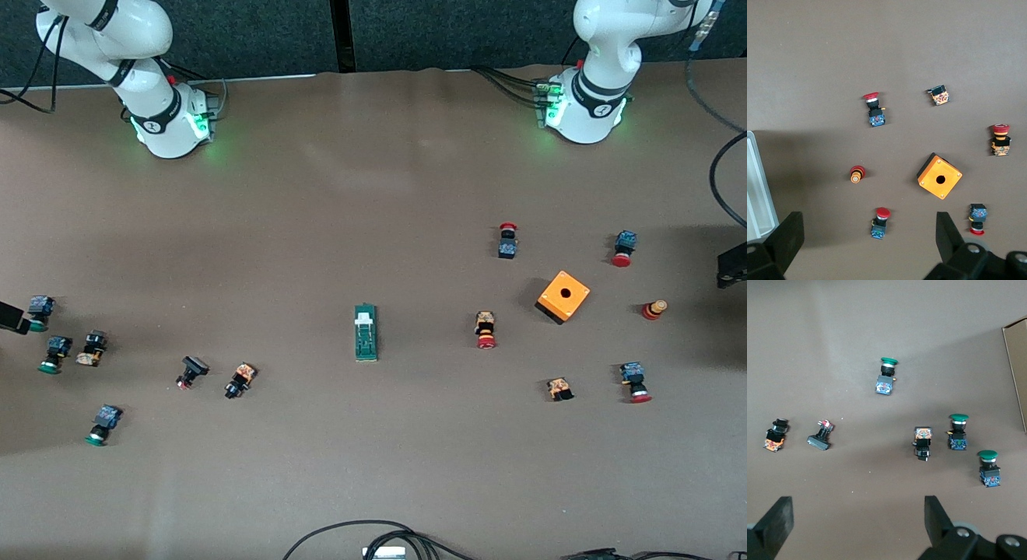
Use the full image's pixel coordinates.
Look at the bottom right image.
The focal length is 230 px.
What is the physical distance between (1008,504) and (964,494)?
4.20 inches

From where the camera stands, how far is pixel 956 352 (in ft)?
1.68

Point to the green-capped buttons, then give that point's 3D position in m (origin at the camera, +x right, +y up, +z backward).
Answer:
[957, 433], at (0.155, -0.030, -0.506)

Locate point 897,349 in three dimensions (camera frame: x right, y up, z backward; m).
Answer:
(0.024, 0.159, -0.510)

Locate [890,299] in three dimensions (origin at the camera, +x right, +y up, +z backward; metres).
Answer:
(0.008, 0.266, -0.497)

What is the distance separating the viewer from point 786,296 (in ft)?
1.63

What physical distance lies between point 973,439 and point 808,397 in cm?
39.8

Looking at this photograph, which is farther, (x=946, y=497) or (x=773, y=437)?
(x=946, y=497)

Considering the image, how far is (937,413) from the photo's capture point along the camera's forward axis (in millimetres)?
527

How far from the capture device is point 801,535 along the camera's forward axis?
1.862ft

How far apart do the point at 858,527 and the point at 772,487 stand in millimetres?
239

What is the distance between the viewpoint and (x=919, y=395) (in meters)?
0.52

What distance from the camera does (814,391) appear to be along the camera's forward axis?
1.710 ft

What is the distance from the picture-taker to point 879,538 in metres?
0.57

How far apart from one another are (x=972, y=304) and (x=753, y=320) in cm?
49.5

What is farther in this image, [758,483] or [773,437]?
[758,483]

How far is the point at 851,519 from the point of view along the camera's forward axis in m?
0.56
